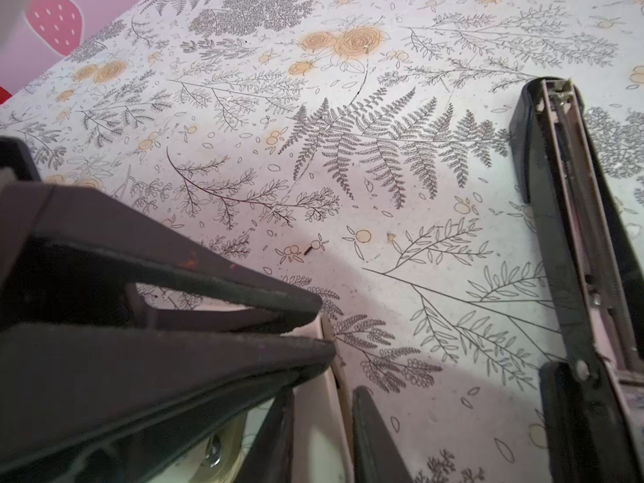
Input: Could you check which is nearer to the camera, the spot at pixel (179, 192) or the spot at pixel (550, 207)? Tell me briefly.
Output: The spot at pixel (550, 207), by the look of it.
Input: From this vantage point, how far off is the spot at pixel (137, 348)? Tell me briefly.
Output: 6.1 centimetres or so.
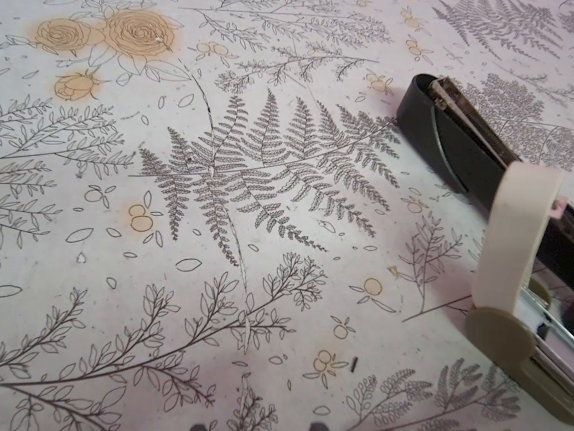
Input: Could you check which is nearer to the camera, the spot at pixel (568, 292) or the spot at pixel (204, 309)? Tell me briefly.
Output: The spot at pixel (204, 309), by the look of it.
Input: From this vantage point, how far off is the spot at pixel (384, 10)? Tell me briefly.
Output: 31.2 centimetres or so.
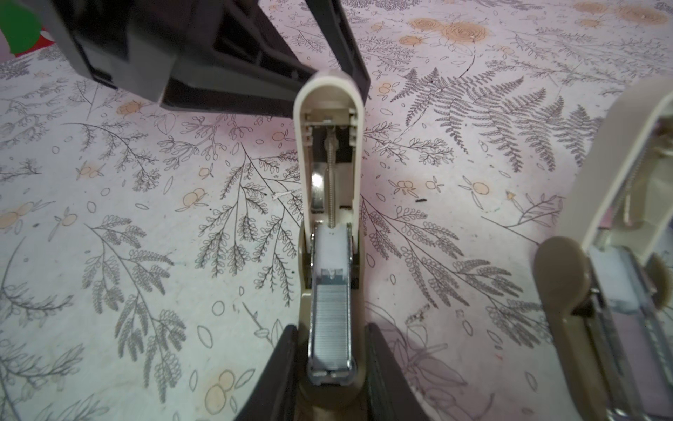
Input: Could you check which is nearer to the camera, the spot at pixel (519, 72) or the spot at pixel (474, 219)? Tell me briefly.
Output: The spot at pixel (474, 219), by the look of it.
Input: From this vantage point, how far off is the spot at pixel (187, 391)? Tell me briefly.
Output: 9.4 centimetres or so.
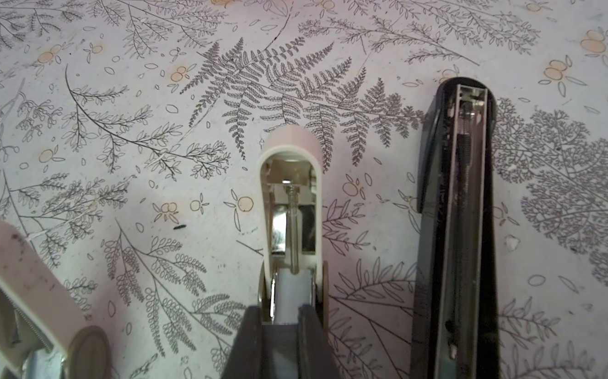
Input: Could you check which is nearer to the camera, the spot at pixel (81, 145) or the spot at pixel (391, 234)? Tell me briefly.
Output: The spot at pixel (391, 234), by the look of it.
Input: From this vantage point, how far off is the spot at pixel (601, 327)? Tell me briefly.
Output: 14.0 centimetres or so.
